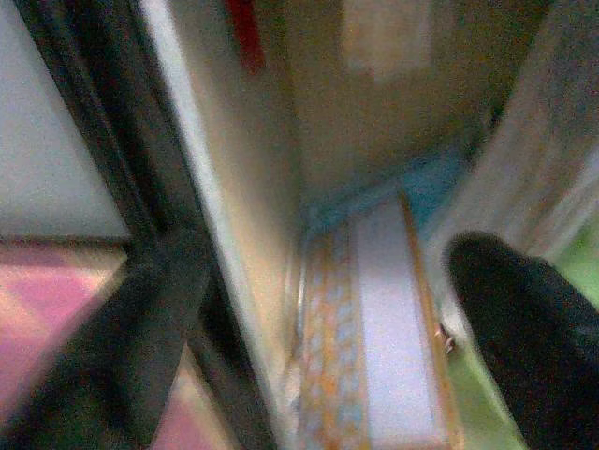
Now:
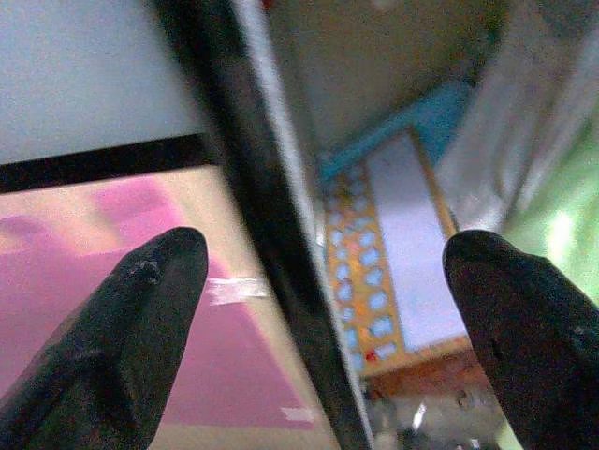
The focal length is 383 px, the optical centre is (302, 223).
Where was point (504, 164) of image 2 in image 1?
hidden
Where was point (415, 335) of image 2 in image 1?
[383, 434]
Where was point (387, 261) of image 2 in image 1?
[362, 339]
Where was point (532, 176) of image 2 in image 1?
hidden
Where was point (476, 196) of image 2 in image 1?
hidden
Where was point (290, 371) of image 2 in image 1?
out of view
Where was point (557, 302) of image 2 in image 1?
on the gripper
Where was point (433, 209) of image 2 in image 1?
[416, 290]
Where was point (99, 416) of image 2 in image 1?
on the gripper
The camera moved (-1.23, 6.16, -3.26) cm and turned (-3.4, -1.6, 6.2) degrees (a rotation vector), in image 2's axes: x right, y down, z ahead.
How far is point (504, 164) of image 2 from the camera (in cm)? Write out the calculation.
In image 1: hidden, so can't triangulate
Depth: about 45.9 cm
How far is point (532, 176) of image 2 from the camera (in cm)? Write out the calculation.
In image 1: hidden, so can't triangulate
Depth: about 41.4 cm
